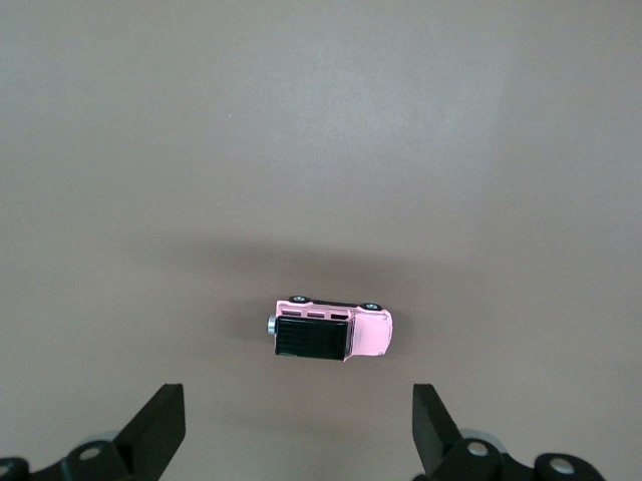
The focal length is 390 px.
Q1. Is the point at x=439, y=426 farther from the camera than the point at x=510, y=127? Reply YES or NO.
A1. NO

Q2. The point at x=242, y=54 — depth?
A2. about 38.7 centimetres

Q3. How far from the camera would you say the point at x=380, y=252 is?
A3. about 42.3 centimetres

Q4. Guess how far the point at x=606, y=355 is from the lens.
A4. about 43.8 centimetres

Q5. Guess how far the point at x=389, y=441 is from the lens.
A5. about 46.6 centimetres

